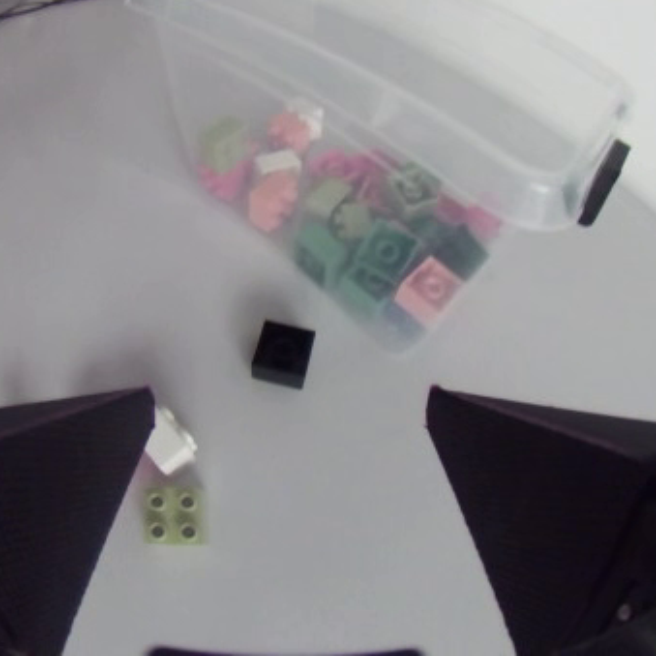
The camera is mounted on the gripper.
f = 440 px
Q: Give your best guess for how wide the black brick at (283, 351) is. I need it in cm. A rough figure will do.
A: About 3 cm across.
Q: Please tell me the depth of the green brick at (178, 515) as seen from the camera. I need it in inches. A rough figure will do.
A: Roughly 8 in from the viewpoint.
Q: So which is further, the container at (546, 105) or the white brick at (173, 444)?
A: Farther: the container
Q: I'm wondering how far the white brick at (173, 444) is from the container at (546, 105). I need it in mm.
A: Just about 307 mm.
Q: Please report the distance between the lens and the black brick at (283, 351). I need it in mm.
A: About 256 mm from the camera.
